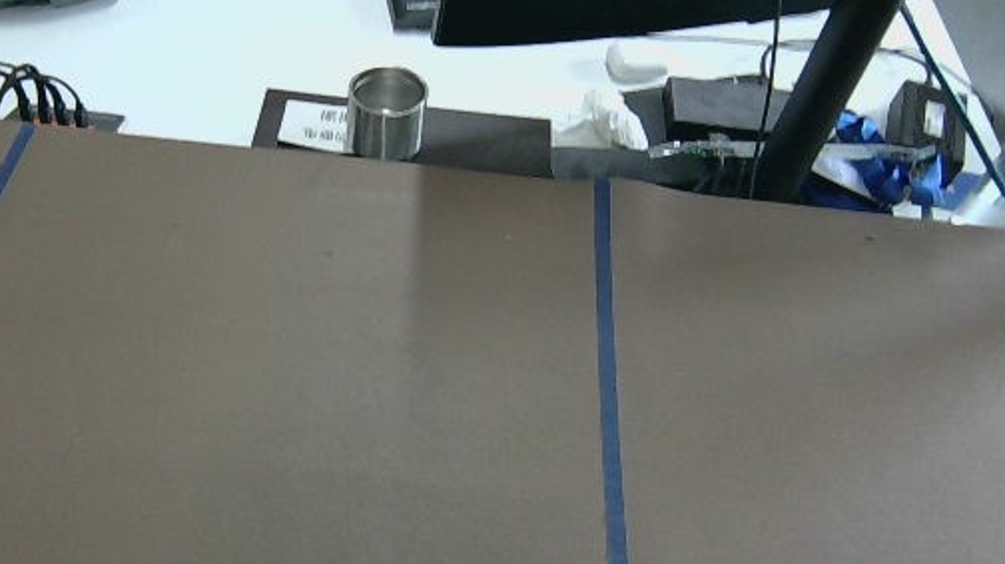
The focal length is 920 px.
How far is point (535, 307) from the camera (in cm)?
56.6
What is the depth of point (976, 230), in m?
0.626
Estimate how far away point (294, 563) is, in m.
0.460
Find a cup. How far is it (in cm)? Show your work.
Pixel: (383, 96)
Opposite edges: (386, 68), (386, 158)
Span in pixels = 158 − 68 = 90 px
Physical span ≈ 6.5 cm
Depth = focal length × physical span ÷ span in pixels = 920 × 6.5 ÷ 90 = 66.4 cm
